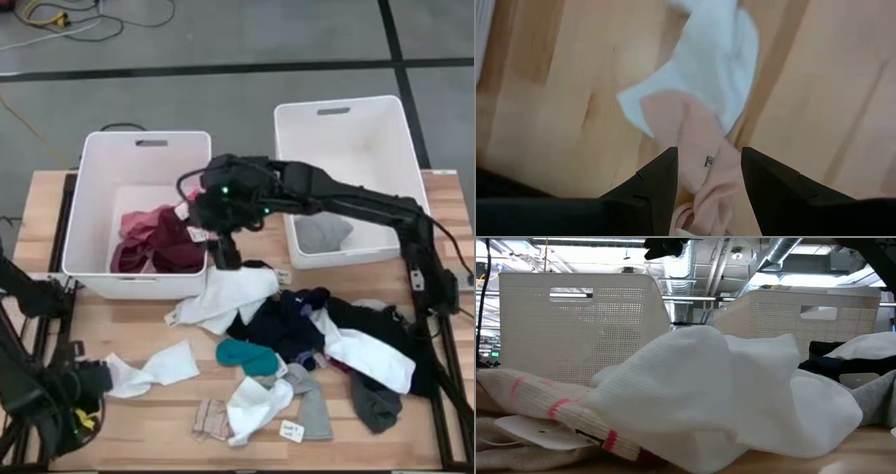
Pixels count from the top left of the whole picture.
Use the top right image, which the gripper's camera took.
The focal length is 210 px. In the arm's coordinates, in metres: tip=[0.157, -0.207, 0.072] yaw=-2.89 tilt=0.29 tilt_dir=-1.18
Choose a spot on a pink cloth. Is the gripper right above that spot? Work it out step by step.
Pink cloth: at (702, 163)
Going straight down, the gripper lands at: (703, 138)
Offset right in the picture ≈ -0.001 m
Offset up in the picture ≈ -0.020 m
Picture right, in the arm's axes = (cos(yaw), sin(yaw)) = (cos(-2.89), sin(-2.89)) = (-0.969, -0.249)
Picture up, in the arm's axes = (-sin(yaw), cos(yaw)) = (0.249, -0.969)
Move = offset right * picture right + offset up * picture up = -0.001 * (-0.969, -0.249) + (-0.020) * (0.249, -0.969) = (-0.004, 0.020) m
New position = tip + move = (0.157, -0.207) + (-0.004, 0.020) = (0.153, -0.187) m
Length of the move = sqrt((-0.004)^2 + 0.020^2) = 0.02040 m
Lined up (within 0.02 m)? 0.02040 >= 0.02, so no
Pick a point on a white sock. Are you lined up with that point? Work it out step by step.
White sock: at (719, 59)
Going straight down, the gripper lands at: (703, 138)
Offset right in the picture ≈ 0.012 m
Offset up in the picture ≈ 0.061 m
Picture right, in the arm's axes = (cos(yaw), sin(yaw)) = (cos(-2.89), sin(-2.89)) = (-0.969, -0.249)
Picture up, in the arm's axes = (-sin(yaw), cos(yaw)) = (0.249, -0.969)
Move = offset right * picture right + offset up * picture up = 0.012 * (-0.969, -0.249) + 0.061 * (0.249, -0.969) = (0.004, -0.062) m
New position = tip + move = (0.157, -0.207) + (0.004, -0.062) = (0.161, -0.269) m
Length of the move = sqrt(0.004^2 + (-0.062)^2) = 0.062 m
Lined up (within 0.02 m)? 0.062 >= 0.02, so no
